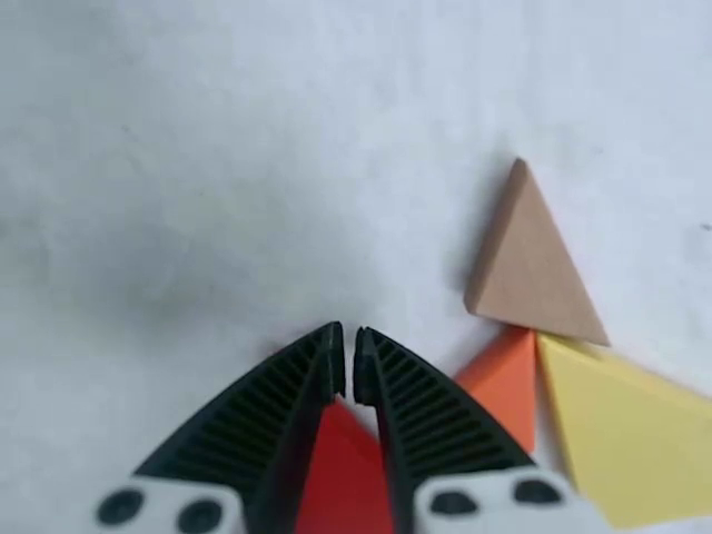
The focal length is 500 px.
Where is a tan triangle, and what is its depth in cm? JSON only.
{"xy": [528, 261], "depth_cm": 10.6}
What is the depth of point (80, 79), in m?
0.103
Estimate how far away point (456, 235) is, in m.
0.113
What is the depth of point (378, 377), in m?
0.103
